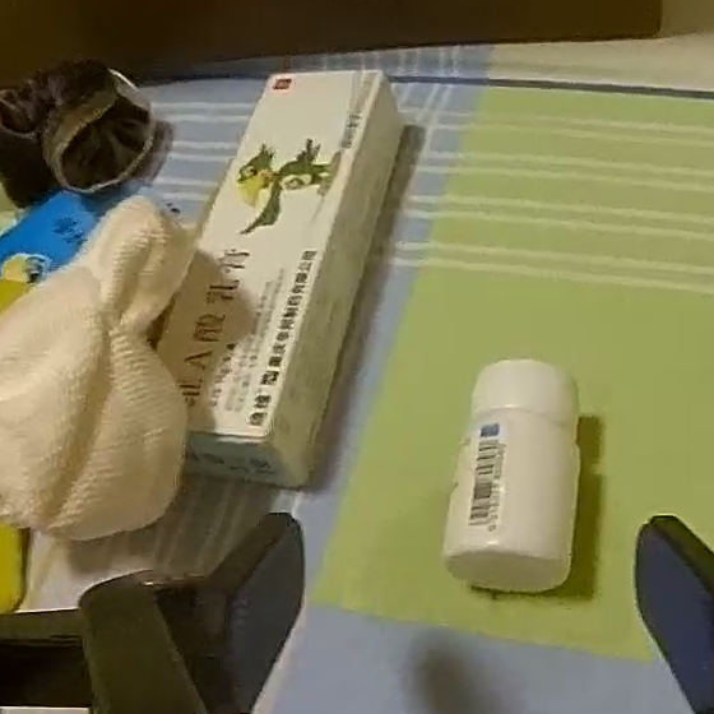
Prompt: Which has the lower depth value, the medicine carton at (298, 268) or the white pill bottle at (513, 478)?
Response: The white pill bottle

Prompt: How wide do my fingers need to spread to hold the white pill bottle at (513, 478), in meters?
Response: Approximately 0.027 meters

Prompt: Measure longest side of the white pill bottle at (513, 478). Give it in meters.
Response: Approximately 0.052 meters

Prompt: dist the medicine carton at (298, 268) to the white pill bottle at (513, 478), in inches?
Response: Approximately 3.3 inches

